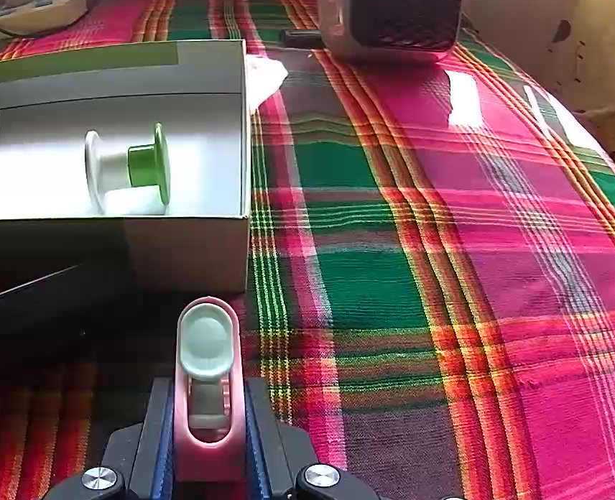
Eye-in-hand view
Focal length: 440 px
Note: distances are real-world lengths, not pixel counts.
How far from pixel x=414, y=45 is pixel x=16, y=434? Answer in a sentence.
The vector from pixel x=16, y=434 to pixel x=414, y=45 has a length of 335 mm.

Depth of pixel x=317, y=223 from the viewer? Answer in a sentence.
In this image, the depth of pixel x=317, y=223 is roughly 183 mm.

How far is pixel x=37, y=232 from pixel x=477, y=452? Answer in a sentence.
The distance separating pixel x=37, y=232 and pixel x=477, y=452 is roughly 157 mm.

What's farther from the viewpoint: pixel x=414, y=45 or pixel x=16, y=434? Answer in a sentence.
Of the two, pixel x=414, y=45 and pixel x=16, y=434, the farther is pixel x=414, y=45.

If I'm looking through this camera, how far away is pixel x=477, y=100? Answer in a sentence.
From where the picture was taken, pixel x=477, y=100 is about 302 mm away.

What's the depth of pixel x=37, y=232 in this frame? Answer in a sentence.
The z-distance from the camera to pixel x=37, y=232 is 120 mm.

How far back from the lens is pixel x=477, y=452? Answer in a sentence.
Pixel x=477, y=452 sits 124 mm from the camera.

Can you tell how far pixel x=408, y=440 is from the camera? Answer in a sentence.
In camera coordinates, pixel x=408, y=440 has a depth of 125 mm.

